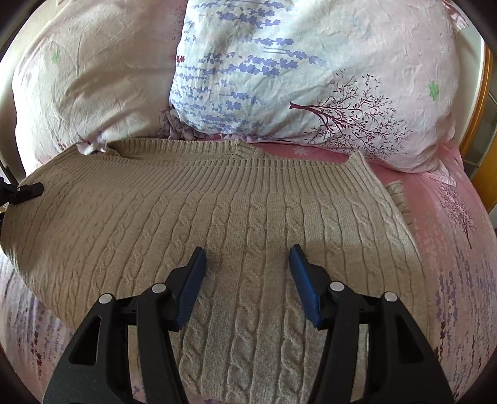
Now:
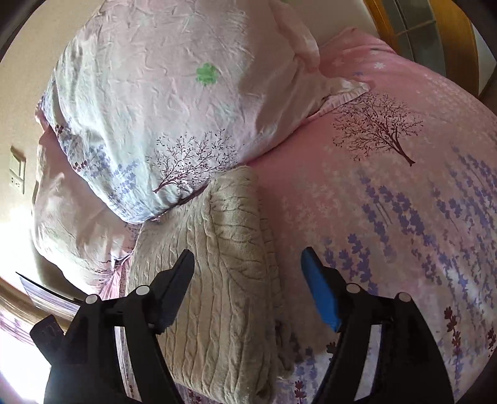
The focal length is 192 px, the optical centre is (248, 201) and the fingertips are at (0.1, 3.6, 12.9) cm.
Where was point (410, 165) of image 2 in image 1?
[470, 248]
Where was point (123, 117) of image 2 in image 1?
[357, 25]
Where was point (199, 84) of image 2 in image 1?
[428, 90]
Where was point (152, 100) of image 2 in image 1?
[398, 52]
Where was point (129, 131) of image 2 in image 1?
[348, 36]
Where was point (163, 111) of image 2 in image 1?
[397, 68]
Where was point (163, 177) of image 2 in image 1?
[323, 103]
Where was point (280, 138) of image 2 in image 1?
[411, 170]
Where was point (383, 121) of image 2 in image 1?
[462, 213]
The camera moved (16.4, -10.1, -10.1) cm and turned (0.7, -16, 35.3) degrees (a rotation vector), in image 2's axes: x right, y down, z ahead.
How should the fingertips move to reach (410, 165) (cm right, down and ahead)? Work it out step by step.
Same point in image 1: (470, 248)
Lens distortion: too large to triangulate
Depth by eye ≈ 12.5 cm
Right of the camera ≈ 14.8 cm
Down from the camera ≈ -3.3 cm
Offset = (right, down, depth) − fingertips = (14.8, -3.3, 12.5) − (0.1, 3.6, 12.9) = (14.7, -6.9, -0.4) cm
Between the fingers? no
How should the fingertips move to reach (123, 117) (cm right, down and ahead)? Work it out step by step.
Same point in image 1: (357, 25)
Lens distortion: too large to triangulate
Depth by eye ≈ 18.4 cm
Right of the camera ≈ -15.4 cm
Down from the camera ≈ -10.5 cm
Offset = (right, down, depth) − fingertips = (-15.4, -10.5, 18.4) − (0.1, 3.6, 12.9) = (-15.5, -14.1, 5.5) cm
Between the fingers? no
